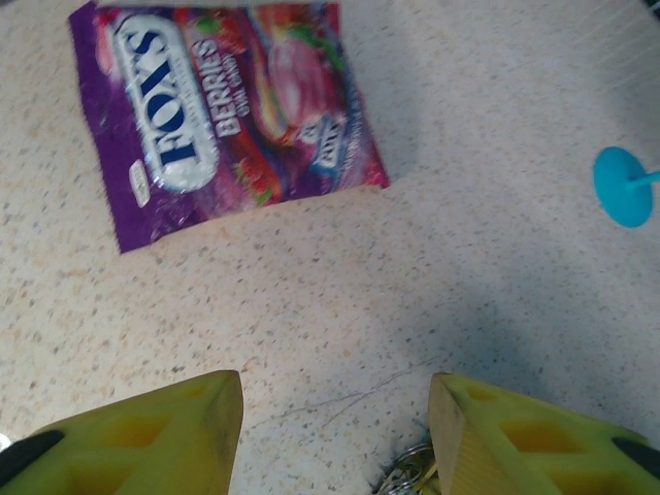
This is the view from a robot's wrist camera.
What distance is the purple candy bag near (222, 113) from the robot's fingertips? -> The fingertips are 16.8 cm from the purple candy bag near (222, 113).
